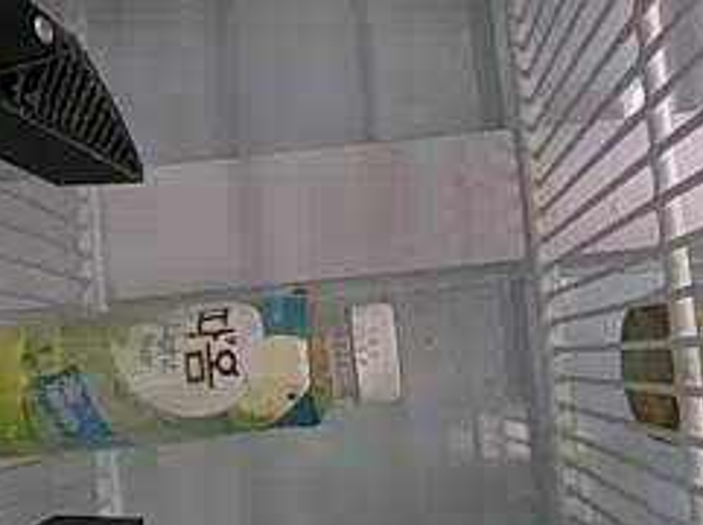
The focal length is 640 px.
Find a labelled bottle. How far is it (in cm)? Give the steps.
Location: (191, 371)
Endpoints: (160, 313), (174, 441)
Apparent span = √((174 - 160)² + (441 - 313)²) = 129 px
Physical span ≈ 5.0 cm
Distance from the camera = focal length · physical span / apparent span = 640 · 5.0 / 129 = 24.8 cm
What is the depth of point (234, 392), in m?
0.24
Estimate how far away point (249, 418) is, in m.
0.24
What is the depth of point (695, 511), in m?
0.22
